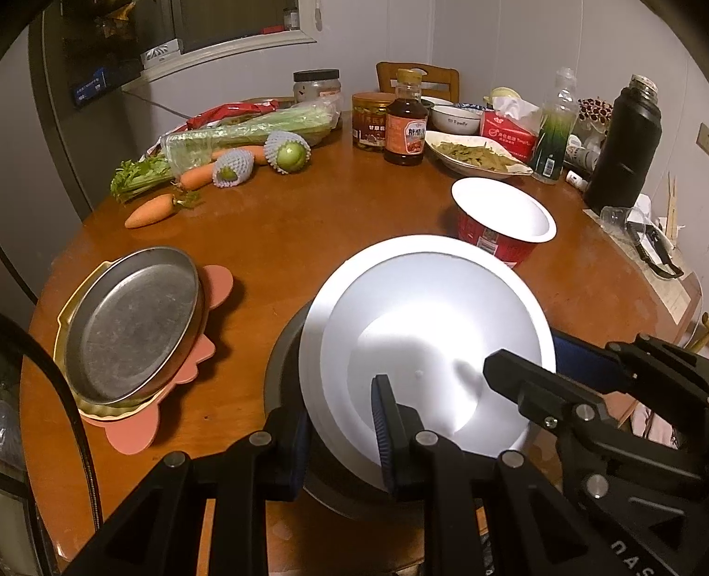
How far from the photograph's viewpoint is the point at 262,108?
419 mm

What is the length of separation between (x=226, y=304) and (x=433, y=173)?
340 millimetres

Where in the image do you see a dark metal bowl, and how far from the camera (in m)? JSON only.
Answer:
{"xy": [284, 357], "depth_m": 0.143}

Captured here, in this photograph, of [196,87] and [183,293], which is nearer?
[183,293]

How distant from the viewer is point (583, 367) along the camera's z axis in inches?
3.69

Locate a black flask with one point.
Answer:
[624,143]

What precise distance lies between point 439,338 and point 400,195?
0.24 metres

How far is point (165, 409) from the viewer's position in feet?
0.52

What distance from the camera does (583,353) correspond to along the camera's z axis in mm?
94

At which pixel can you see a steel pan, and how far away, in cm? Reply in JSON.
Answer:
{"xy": [130, 325], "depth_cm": 17.4}

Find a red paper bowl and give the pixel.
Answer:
(503, 222)

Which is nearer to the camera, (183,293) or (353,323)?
(353,323)

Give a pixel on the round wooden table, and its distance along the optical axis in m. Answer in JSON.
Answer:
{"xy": [303, 227], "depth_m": 0.293}

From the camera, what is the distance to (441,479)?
57mm

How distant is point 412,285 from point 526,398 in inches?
2.98

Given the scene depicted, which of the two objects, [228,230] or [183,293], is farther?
[228,230]

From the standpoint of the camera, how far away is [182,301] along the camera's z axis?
0.18m

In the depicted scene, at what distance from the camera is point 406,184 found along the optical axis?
363 millimetres

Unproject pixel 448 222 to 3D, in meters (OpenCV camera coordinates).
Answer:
(0.106, -0.075, 0.306)

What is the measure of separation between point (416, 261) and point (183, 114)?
1431 mm

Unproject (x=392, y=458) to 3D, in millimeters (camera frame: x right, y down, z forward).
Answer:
(11, 48, 70)

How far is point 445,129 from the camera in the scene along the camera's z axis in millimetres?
509

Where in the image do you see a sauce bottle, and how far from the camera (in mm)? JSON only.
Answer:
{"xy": [405, 120], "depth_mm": 348}
